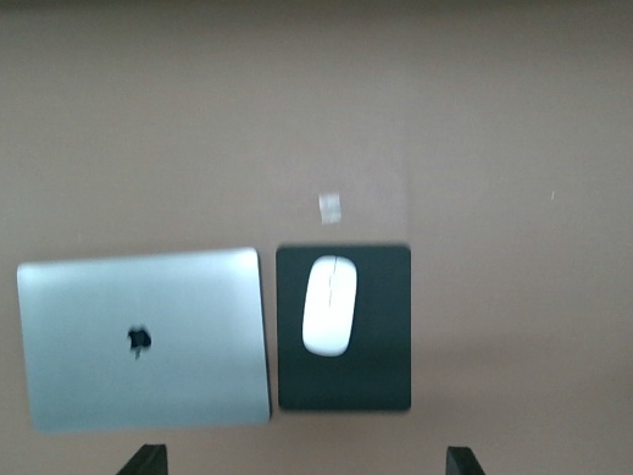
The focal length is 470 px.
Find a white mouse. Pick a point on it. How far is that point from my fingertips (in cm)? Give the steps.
Where the fingertips would meet: at (308, 457), depth ≈ 16.4 cm
White mouse: at (329, 300), depth ≈ 57.4 cm
Forward = object depth − fingertip depth = 57.4 − 16.4 = 41.0 cm
Right of the fingertips ≈ 0.1 cm
Down from the fingertips ≈ -3.5 cm
Straight-line distance = √(forward² + right² + down²) = √(41.0² + 0.1² + (-3.5)²) = 41.1 cm
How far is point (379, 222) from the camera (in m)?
0.567
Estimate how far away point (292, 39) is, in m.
0.558
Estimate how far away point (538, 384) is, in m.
0.571
